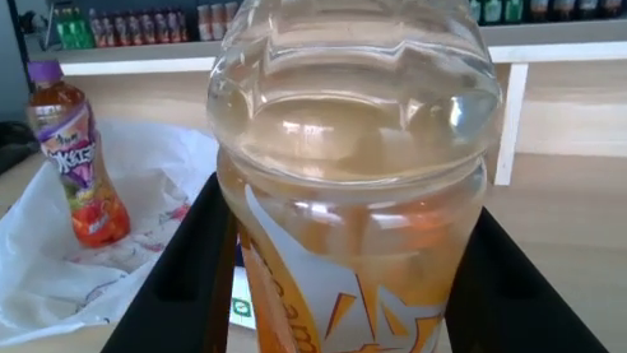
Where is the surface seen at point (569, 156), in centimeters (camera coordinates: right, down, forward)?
(35.6, -2.8, 59.2)

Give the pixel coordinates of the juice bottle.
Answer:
[356,203]

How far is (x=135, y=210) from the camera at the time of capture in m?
0.557

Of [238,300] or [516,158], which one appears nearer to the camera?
[238,300]

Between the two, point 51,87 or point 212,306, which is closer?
point 212,306

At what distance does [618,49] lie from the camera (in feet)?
1.490

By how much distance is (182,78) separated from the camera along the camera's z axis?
2.360 ft

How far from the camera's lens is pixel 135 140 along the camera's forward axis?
1.904 ft

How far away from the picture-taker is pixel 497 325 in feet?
0.253

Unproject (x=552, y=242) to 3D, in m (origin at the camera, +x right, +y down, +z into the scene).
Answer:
(0.245, 0.068, 0.434)

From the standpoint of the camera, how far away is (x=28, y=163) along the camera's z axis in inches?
31.53

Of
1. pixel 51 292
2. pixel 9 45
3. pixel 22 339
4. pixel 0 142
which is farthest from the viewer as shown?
pixel 0 142

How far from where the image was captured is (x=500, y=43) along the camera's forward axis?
0.494 m

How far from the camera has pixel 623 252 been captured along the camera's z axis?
1.344 ft

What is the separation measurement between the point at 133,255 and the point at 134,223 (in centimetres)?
7.0

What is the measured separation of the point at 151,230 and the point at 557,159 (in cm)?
55.5

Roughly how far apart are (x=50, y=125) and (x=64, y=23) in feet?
6.292
